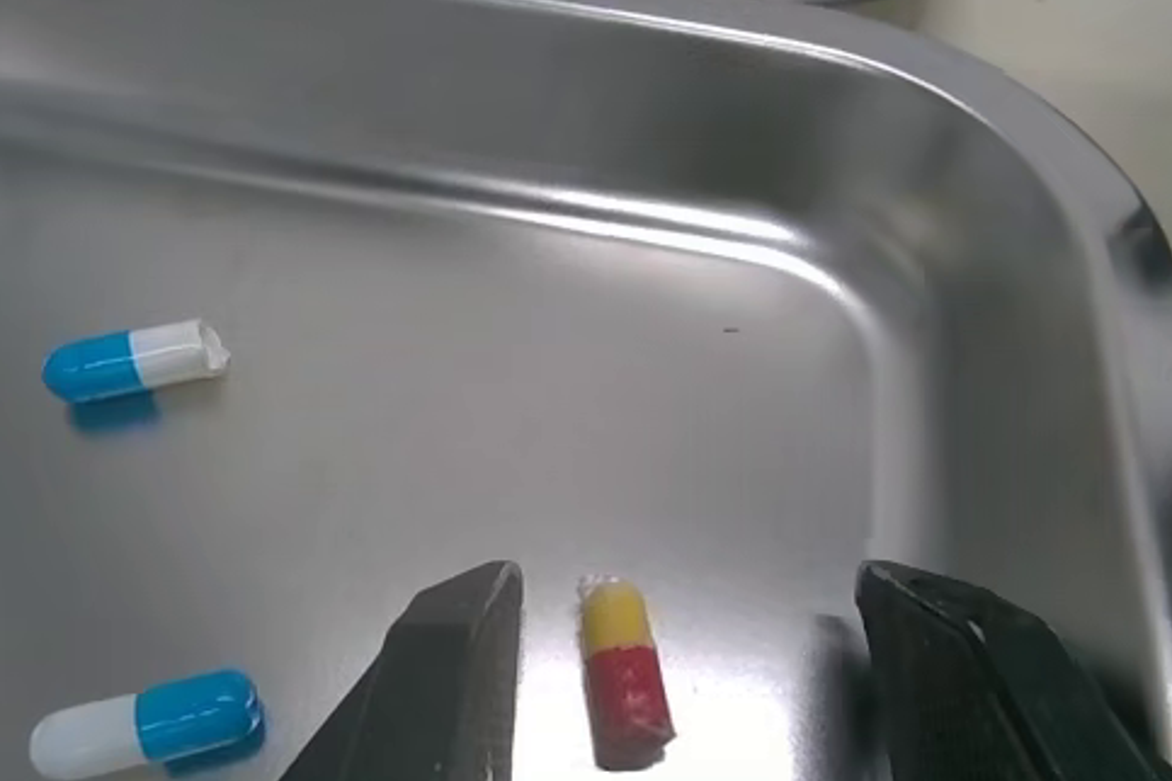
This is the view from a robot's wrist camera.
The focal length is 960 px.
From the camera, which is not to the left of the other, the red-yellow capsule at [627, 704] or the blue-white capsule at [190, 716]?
the red-yellow capsule
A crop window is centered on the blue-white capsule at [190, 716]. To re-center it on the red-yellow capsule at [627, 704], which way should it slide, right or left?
right
